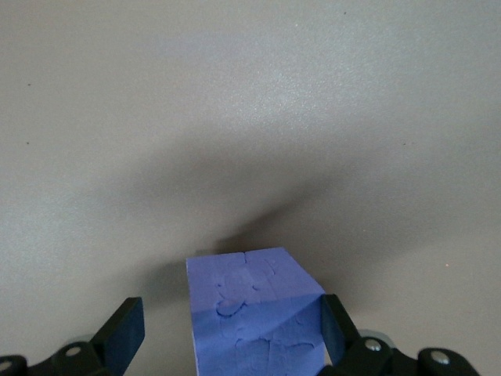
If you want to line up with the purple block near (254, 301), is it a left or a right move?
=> right
